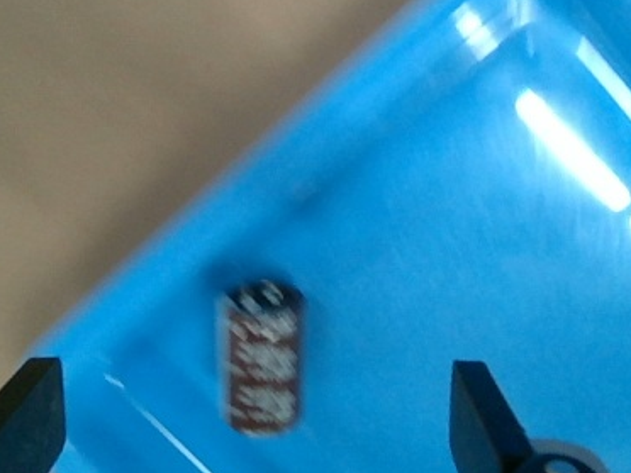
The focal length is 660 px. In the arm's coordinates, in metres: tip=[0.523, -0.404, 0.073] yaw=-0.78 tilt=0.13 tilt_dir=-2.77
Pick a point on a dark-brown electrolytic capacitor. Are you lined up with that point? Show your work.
Dark-brown electrolytic capacitor: at (265, 356)
Spot straight below the gripper: (274, 309)
Offset right in the picture ≈ -0.002 m
Offset up in the picture ≈ -0.013 m
Picture right, in the arm's axes = (cos(yaw), sin(yaw)) = (cos(-0.78), sin(-0.78)) = (0.711, -0.703)
Picture up, in the arm's axes = (-sin(yaw), cos(yaw)) = (0.703, 0.711)
Move = offset right × picture right + offset up × picture up = -0.002 × (0.711, -0.703) + (-0.013) × (0.703, 0.711) = (-0.011, -0.008) m
New position = tip + move = (0.523, -0.404) + (-0.011, -0.008) = (0.512, -0.412) m
Length of the move = √((-0.011)² + (-0.008)²) = 0.014 m
Lined up (within 0.02 m)? 0.014 < 0.02, so yes
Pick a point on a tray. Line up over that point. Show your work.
Tray: at (563, 294)
Spot straight below the gripper: (274, 309)
Offset right in the picture ≈ 0.102 m
Offset up in the picture ≈ -0.006 m (measured parallel to the ground, though from here the point appears above the landing spot)
Picture right, in the arm's axes = (cos(yaw), sin(yaw)) = (cos(-0.78), sin(-0.78)) = (0.711, -0.703)
Picture up, in the arm's axes = (-sin(yaw), cos(yaw)) = (0.703, 0.711)
Move = offset right × picture right + offset up × picture up = 0.102 × (0.711, -0.703) + (-0.006) × (0.703, 0.711) = (0.068, -0.076) m
New position = tip + move = (0.523, -0.404) + (0.068, -0.076) = (0.591, -0.480) m
Length of the move = √(0.068² + (-0.076)²) = 0.102 m
Lined up to begin with (within 0.02 m)? 0.102 ≥ 0.02, so no
